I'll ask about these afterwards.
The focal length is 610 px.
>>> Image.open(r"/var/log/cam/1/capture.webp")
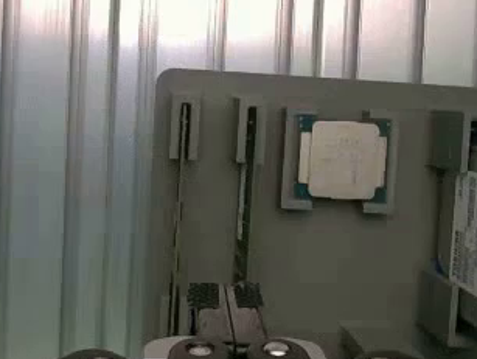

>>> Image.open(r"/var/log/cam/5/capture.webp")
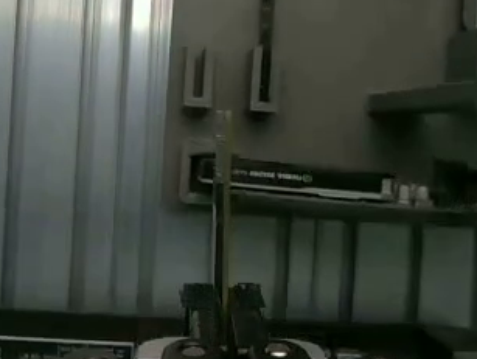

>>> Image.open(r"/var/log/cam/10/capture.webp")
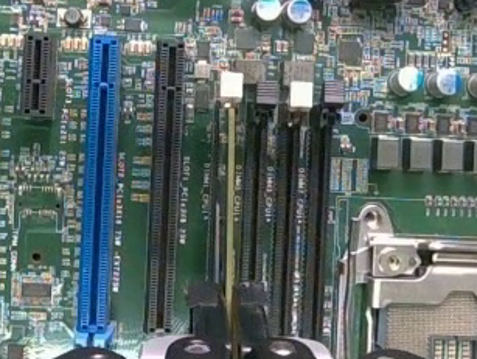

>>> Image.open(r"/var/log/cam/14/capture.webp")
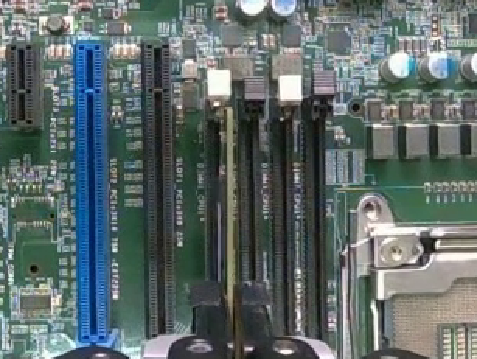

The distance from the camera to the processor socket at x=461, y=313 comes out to 0.206 m.
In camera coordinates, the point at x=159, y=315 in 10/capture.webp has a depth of 0.196 m.
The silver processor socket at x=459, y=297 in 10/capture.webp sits 0.209 m from the camera.
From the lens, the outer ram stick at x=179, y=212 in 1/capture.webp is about 0.346 m away.
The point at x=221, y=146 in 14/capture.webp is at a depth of 0.195 m.
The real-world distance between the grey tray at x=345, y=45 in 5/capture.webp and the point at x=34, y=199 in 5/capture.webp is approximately 0.200 m.
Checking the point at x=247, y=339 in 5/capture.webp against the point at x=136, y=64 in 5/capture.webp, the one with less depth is the point at x=247, y=339 in 5/capture.webp.
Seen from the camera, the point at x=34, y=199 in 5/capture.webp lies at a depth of 0.349 m.
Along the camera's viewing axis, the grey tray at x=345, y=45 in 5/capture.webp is 0.352 m out.
